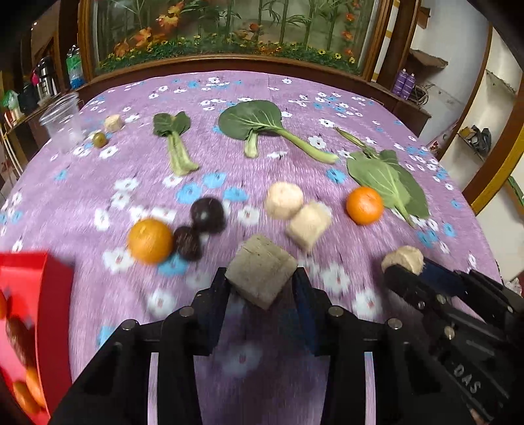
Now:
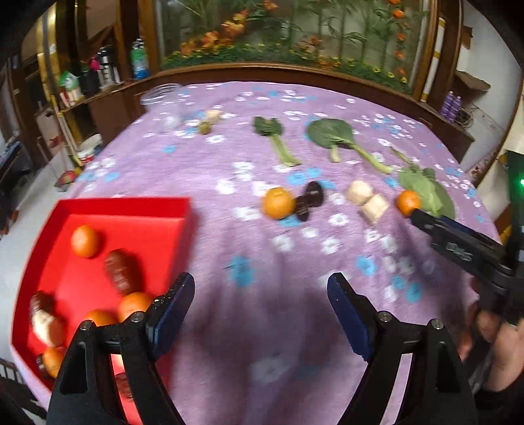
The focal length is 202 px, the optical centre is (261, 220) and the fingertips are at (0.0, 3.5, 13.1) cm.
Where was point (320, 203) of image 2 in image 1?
[219, 228]
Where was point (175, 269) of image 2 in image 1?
[42, 345]
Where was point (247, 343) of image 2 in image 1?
out of view
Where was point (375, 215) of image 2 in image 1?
[306, 240]
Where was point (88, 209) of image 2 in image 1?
out of view
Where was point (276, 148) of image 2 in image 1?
[170, 152]
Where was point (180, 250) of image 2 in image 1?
[44, 321]
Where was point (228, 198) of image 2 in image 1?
[101, 237]
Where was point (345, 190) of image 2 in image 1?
[261, 200]
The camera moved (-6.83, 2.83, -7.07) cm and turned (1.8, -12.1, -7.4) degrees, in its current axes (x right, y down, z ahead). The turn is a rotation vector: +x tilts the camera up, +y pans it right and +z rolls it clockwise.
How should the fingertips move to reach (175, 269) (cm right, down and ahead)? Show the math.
Match in image 1: (42, 345)
Lens distortion: too large to triangulate
Depth by eye ~ 14.4 cm
Right of the camera ~ -6.7 cm
Down from the camera ~ 3.8 cm
From the fingertips = (right, down, depth) - fingertips = (-6.7, 3.8, 14.4) - (0.0, 3.5, 13.1) = (-6.7, 0.3, 1.3) cm
If I closed now, would that point be between the fingertips? no
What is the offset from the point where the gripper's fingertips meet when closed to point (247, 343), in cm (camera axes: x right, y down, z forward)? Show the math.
Match in image 1: out of view, so can't triangulate
Depth by eye ~ 13.4 cm
Right of the camera ~ -1.1 cm
Down from the camera ~ 9.5 cm
From the fingertips = (right, down, depth) - fingertips = (-1.1, 9.5, 13.4) - (0.0, 3.5, 13.1) = (-1.1, 6.0, 0.3) cm
If I closed now, would that point be between the fingertips? no
